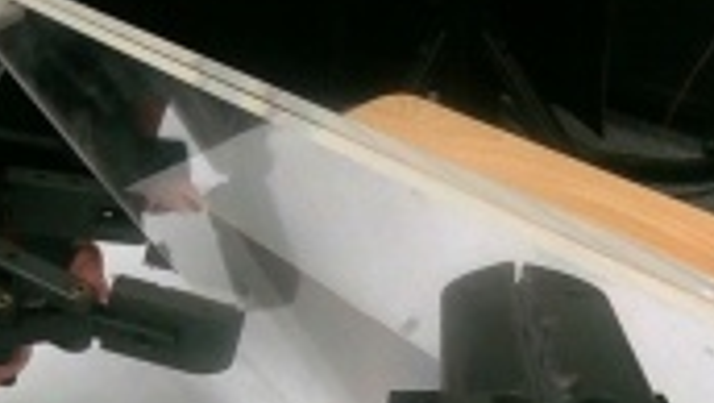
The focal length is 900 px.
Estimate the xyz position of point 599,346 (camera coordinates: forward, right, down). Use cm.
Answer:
(8.9, 2.5, 1.5)

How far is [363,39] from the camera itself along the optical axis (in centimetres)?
151.3

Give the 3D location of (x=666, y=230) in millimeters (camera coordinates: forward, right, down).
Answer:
(515, 181, 17)

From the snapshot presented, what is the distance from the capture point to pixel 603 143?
159.4 cm

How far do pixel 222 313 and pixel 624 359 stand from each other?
0.657 feet

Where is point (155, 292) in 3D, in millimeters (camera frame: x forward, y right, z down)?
(277, -60, 28)

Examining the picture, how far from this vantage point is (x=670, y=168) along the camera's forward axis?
5.188 ft

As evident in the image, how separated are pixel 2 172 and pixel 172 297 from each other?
0.07 metres

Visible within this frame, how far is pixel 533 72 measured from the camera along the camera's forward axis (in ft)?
5.20

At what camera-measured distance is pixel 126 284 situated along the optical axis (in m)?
0.28

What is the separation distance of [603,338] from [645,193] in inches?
19.16

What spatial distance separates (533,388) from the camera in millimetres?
82

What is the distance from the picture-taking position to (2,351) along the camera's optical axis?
264 mm

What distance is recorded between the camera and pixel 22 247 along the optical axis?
0.30m

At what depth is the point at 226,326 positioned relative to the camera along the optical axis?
0.898 ft
